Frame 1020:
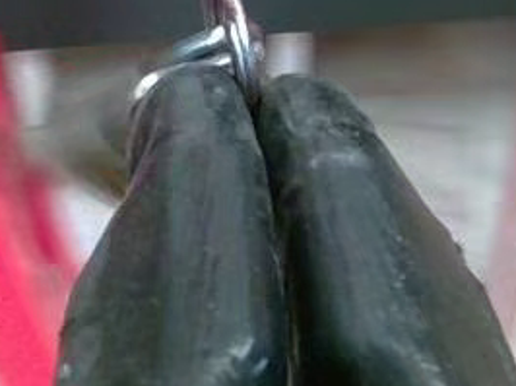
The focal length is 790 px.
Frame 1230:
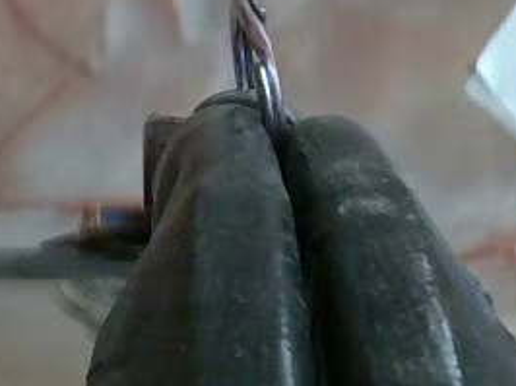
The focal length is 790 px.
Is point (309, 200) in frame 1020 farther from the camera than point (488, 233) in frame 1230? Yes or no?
no

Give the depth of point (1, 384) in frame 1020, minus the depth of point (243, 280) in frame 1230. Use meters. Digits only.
0.595

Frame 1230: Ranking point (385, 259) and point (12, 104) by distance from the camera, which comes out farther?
point (12, 104)

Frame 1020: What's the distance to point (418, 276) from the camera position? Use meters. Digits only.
0.062

